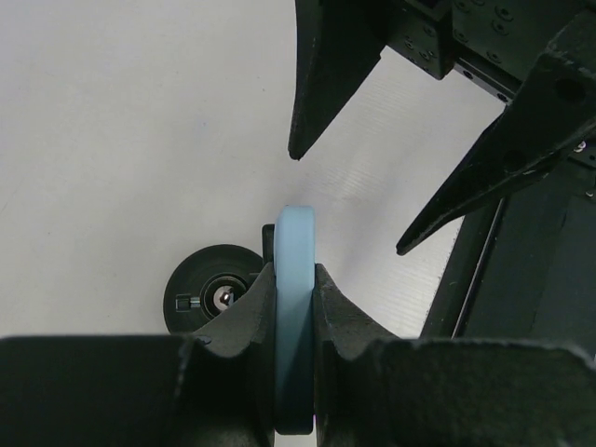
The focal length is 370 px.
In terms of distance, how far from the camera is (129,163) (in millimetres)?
390

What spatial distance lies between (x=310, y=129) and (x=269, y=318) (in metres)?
0.14

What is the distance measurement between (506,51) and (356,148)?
27.3 cm

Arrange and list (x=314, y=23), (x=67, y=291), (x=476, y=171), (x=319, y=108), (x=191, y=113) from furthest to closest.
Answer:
(x=191, y=113) → (x=67, y=291) → (x=319, y=108) → (x=314, y=23) → (x=476, y=171)

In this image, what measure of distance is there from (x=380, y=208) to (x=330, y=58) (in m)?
0.23

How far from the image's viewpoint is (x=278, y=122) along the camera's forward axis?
1.328 ft

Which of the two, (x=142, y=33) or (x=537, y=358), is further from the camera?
(x=142, y=33)

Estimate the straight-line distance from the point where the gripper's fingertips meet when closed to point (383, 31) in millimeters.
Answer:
131

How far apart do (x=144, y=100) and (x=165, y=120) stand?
35 mm

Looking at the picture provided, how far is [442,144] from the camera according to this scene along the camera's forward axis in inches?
16.01

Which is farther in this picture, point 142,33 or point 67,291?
point 142,33

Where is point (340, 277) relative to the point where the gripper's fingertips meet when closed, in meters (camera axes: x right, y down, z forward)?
(0.042, 0.031, 0.224)

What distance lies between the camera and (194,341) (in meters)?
0.04

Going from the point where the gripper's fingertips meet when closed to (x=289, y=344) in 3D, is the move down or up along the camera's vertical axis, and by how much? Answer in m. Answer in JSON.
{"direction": "down", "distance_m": 0.018}

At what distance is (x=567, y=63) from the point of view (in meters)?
0.09

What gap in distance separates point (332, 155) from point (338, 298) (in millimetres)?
313

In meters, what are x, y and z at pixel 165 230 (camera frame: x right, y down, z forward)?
(-0.140, 0.001, 0.377)

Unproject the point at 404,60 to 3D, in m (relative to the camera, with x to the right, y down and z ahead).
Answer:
(0.122, -0.198, 0.426)

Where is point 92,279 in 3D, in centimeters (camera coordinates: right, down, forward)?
(-20.9, 5.1, 36.4)

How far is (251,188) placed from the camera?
389mm

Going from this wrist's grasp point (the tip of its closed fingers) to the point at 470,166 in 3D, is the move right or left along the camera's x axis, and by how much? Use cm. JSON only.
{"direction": "right", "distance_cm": 6.7}

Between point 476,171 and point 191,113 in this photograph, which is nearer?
point 476,171

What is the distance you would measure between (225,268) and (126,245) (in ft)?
0.36

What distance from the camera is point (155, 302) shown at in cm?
36.2

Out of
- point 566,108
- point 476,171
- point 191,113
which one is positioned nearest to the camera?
point 566,108

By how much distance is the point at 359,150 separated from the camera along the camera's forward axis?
0.40 metres

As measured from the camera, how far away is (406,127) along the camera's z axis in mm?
409
